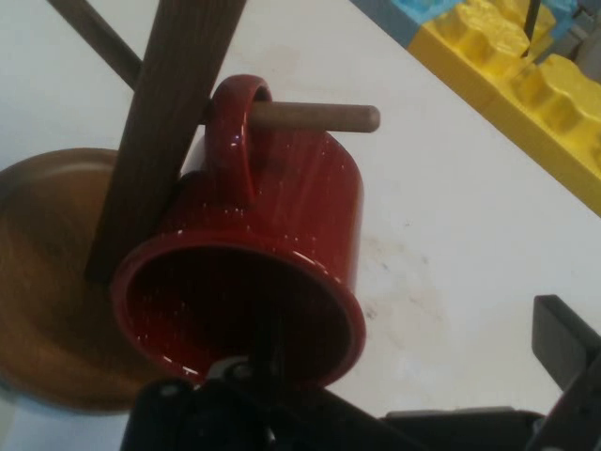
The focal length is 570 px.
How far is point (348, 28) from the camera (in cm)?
55.4
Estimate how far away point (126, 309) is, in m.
0.225
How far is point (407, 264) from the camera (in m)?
0.401
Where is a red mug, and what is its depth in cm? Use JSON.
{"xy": [257, 234], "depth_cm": 19.5}
